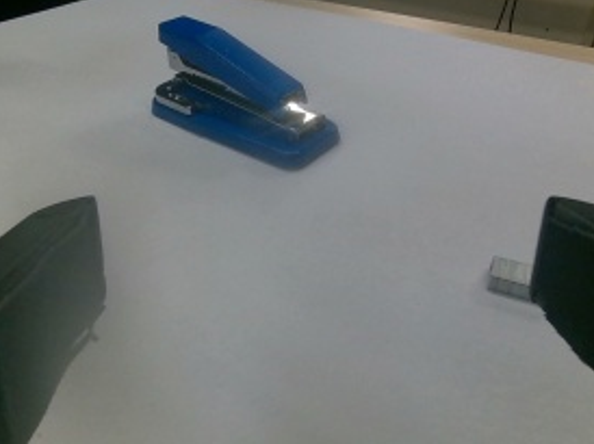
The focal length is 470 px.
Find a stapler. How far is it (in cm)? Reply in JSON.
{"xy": [230, 98], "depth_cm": 29.4}
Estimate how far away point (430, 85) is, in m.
0.347
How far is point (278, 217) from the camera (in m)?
0.235
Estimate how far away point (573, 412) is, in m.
0.149
